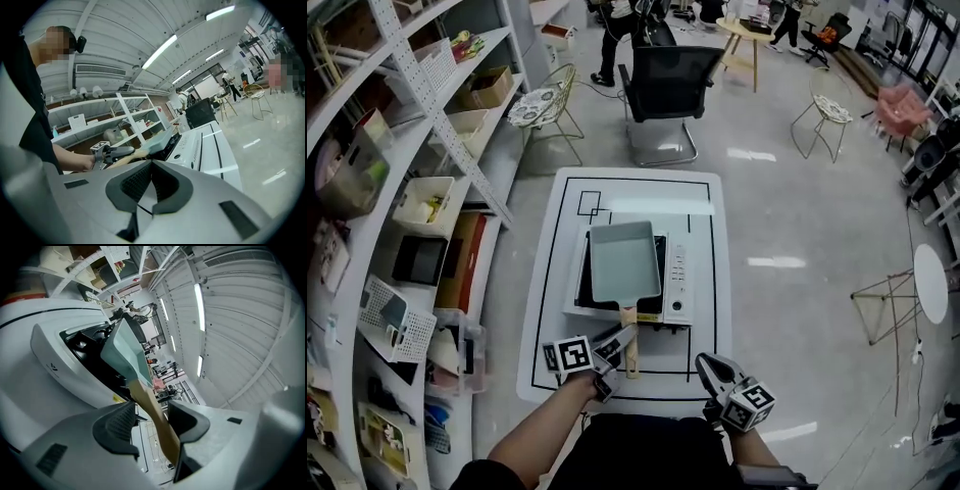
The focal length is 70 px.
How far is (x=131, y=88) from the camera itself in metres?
2.424

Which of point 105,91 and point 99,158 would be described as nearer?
point 99,158

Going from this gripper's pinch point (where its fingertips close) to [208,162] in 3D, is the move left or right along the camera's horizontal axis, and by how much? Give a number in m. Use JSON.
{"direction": "right", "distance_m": 0.213}

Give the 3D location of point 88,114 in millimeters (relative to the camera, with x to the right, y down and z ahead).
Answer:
(-1328, -184, 1214)

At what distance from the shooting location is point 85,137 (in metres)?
1.106

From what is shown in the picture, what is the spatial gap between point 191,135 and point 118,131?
1.159 meters

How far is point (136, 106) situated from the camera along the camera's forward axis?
243.3 cm

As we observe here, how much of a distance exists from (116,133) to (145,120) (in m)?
1.364

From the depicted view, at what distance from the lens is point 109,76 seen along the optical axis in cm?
150.5

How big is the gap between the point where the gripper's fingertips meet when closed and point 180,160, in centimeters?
13.7

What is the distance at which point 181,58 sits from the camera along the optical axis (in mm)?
2370

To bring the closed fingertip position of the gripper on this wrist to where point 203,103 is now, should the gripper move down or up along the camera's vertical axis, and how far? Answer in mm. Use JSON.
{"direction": "up", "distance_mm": 395}

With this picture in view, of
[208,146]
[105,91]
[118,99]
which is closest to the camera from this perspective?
[208,146]

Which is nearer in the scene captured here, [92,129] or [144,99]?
[92,129]

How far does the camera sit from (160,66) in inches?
96.91

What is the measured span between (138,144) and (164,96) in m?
4.259

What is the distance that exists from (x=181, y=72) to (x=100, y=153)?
4564 millimetres

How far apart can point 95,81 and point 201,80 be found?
5212mm

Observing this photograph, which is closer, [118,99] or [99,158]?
[99,158]

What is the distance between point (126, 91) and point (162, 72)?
190.0cm

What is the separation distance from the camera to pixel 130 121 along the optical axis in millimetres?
1374

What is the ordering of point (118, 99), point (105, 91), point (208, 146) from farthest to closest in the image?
point (105, 91)
point (118, 99)
point (208, 146)

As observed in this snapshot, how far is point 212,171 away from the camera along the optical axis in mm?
163

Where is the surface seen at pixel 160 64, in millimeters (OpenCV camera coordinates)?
(317, -2278, 2305)

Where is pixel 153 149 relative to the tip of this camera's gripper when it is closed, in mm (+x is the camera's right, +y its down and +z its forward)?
(10, 56, 187)

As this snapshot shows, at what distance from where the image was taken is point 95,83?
1.331 m

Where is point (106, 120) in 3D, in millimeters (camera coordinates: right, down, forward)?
(-736, -42, 1041)
